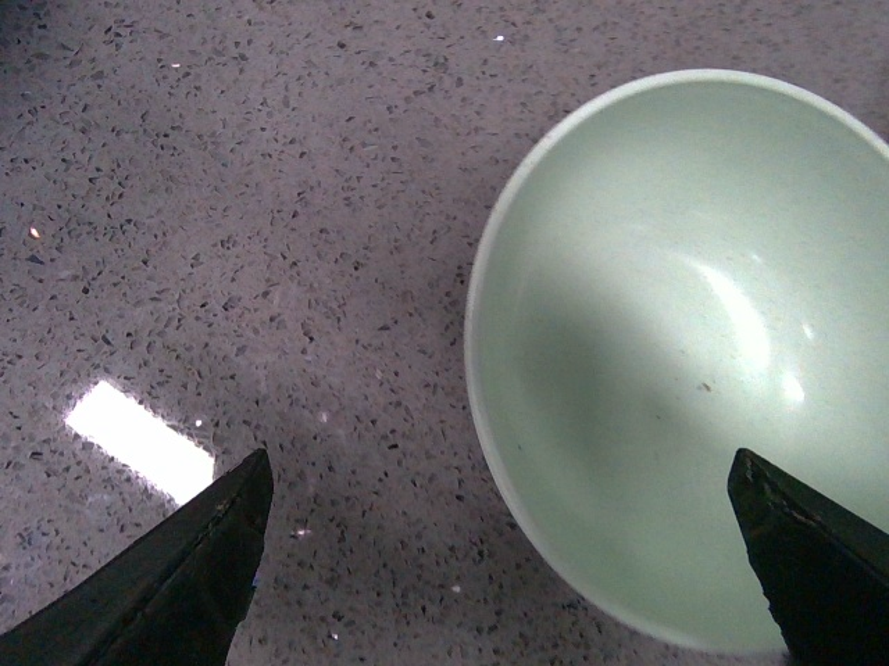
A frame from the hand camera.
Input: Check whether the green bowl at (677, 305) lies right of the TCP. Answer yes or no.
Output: yes
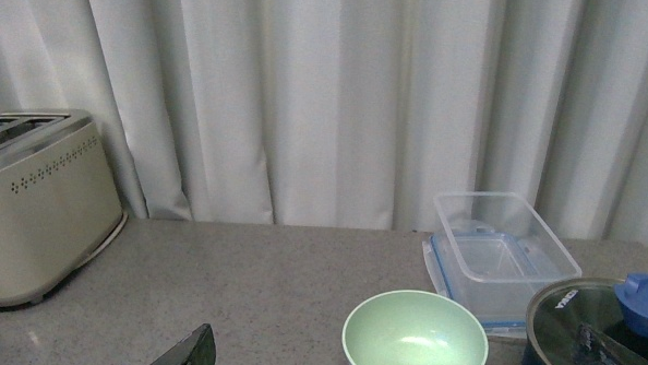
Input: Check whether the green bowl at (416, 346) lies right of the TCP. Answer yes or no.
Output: yes
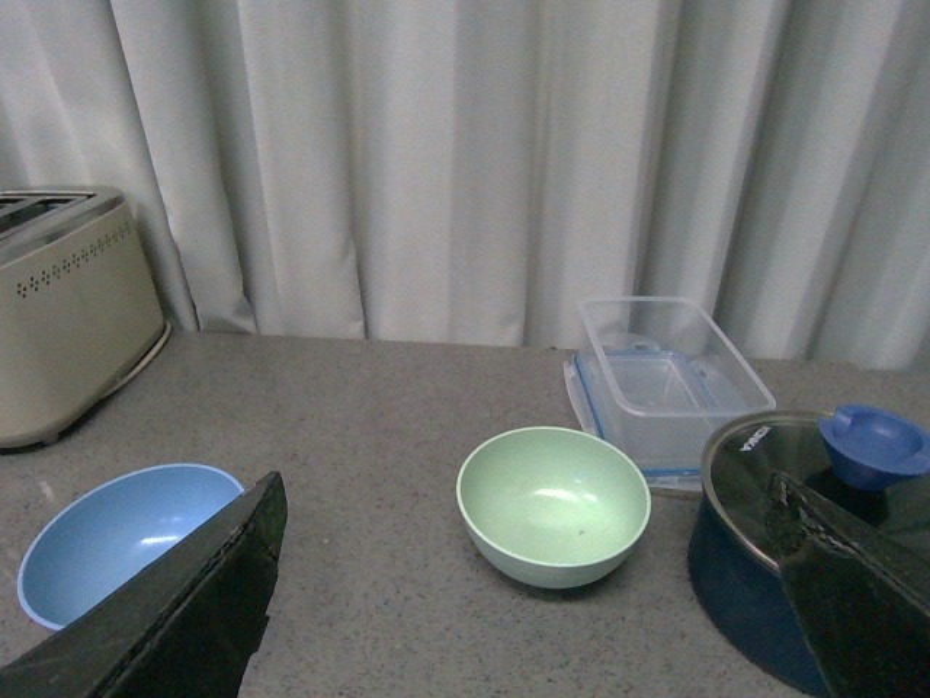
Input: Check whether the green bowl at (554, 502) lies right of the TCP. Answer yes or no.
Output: yes
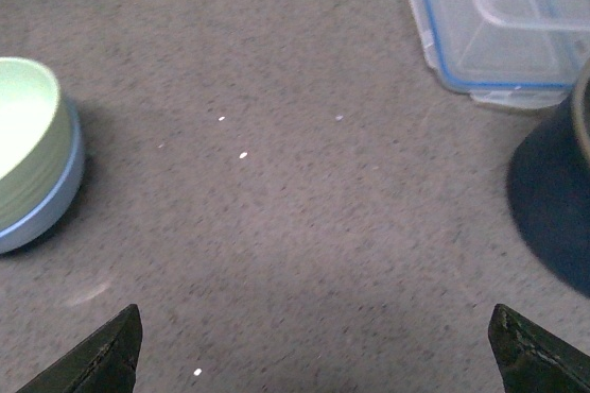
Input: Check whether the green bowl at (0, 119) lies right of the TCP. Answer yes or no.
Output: no
